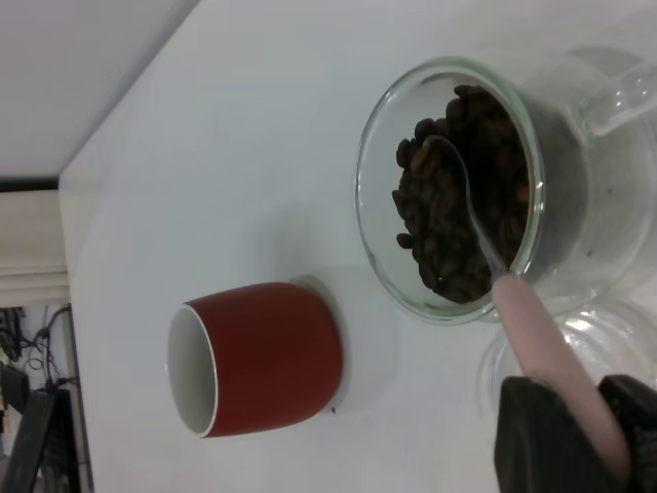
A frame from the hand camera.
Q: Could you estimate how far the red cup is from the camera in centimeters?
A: The red cup appears at a camera distance of 35.2 centimetres.
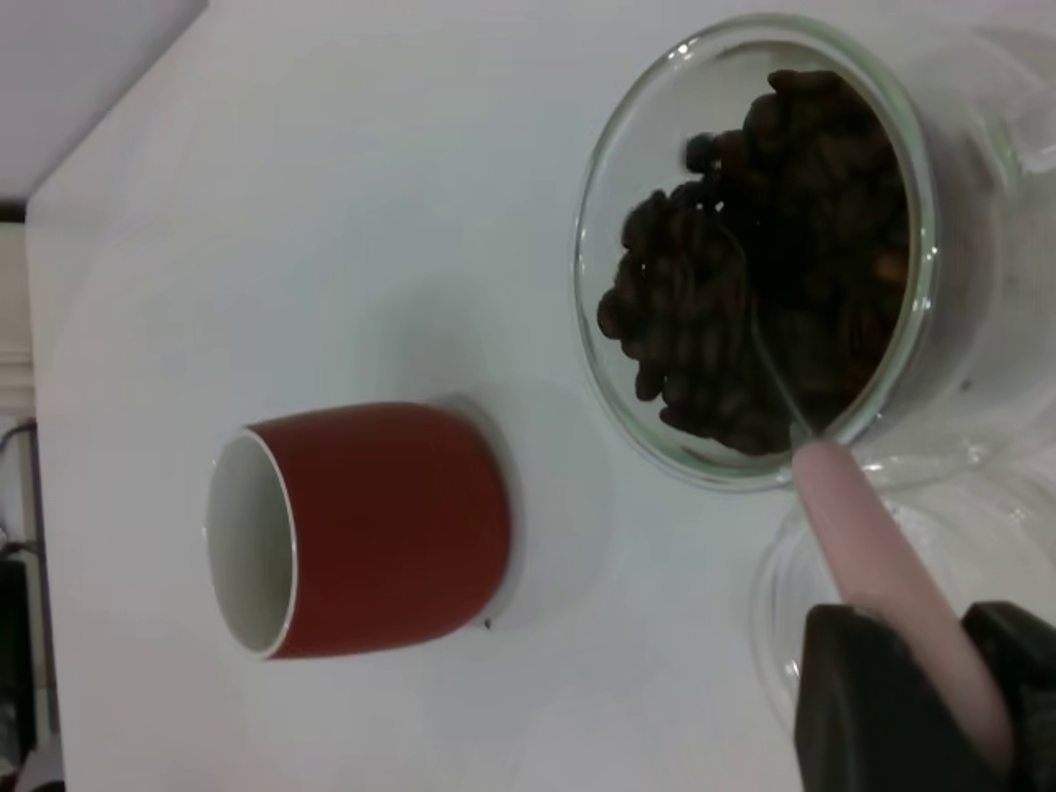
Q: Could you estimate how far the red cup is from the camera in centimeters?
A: The red cup appears at a camera distance of 32.9 centimetres.
